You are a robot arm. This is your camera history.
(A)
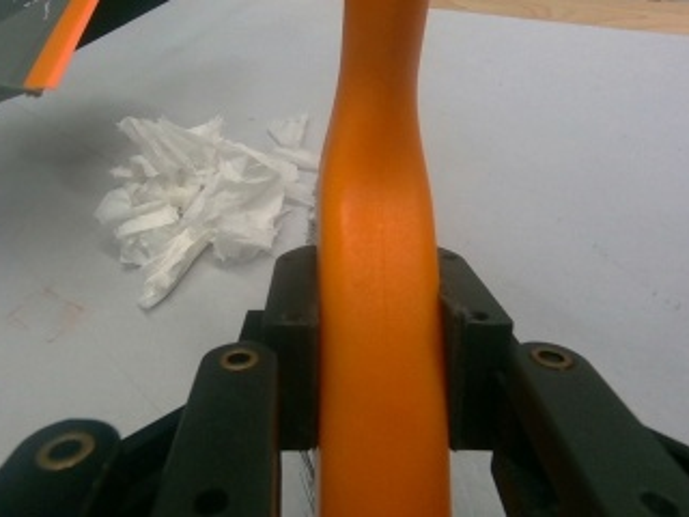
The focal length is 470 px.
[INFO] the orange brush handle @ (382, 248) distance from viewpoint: 8.6 centimetres
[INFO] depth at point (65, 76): 47.9 centimetres
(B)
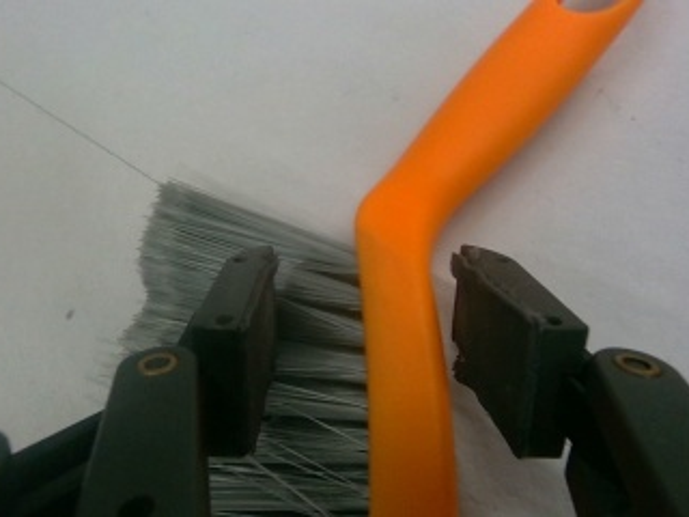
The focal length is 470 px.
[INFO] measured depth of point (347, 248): 11.1 centimetres
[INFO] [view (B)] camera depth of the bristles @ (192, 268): 13.4 centimetres
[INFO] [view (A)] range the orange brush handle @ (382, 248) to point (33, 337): 23.6 centimetres
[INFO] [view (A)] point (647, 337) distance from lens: 18.7 centimetres
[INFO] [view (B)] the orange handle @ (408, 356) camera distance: 8.8 centimetres
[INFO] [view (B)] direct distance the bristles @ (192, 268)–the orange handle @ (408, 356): 7.4 centimetres
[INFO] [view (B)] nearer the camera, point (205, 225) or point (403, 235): Point (403, 235)
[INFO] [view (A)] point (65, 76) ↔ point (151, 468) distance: 54.3 centimetres
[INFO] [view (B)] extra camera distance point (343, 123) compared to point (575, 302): 2.9 centimetres
